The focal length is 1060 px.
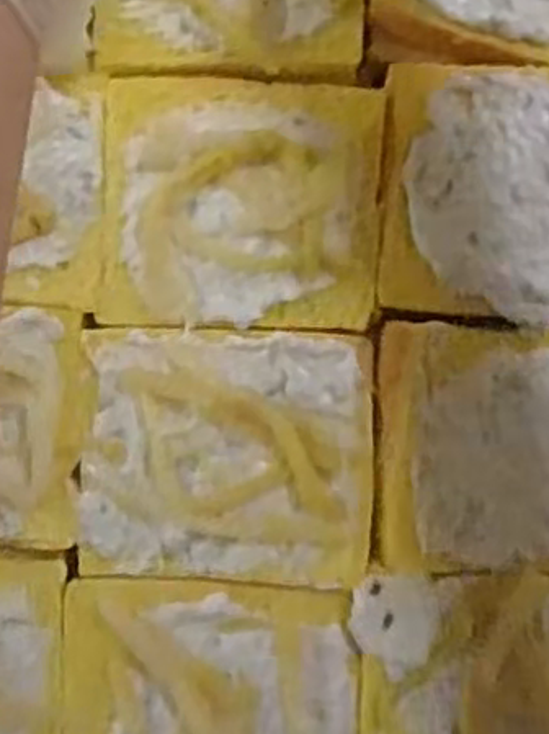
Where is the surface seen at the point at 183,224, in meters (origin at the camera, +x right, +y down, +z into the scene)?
(-0.033, -0.051, 0.376)

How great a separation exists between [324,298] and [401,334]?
0.030 m

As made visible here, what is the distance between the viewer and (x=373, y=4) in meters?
0.381

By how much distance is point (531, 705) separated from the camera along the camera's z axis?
386 mm

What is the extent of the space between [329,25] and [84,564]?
0.212m

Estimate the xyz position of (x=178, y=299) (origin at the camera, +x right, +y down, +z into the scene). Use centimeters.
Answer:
(-3.5, -2.4, 37.7)

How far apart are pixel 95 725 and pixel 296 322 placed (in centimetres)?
15.8

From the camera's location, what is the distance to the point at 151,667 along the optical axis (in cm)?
37.2

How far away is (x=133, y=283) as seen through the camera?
0.376m

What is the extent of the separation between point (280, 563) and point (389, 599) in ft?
0.133

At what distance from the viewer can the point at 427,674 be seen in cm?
38.2

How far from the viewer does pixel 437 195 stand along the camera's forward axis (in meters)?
0.384

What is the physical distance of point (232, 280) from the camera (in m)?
0.376

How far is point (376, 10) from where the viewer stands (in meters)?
0.382

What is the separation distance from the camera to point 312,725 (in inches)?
15.09

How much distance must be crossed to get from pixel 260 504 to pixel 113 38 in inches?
6.84

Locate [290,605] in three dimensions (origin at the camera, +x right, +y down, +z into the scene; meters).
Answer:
(0.005, 0.084, 0.384)

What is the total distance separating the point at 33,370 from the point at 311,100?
13.9cm
